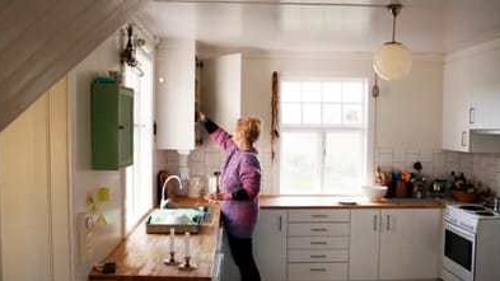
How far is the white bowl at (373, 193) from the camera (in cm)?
484.0
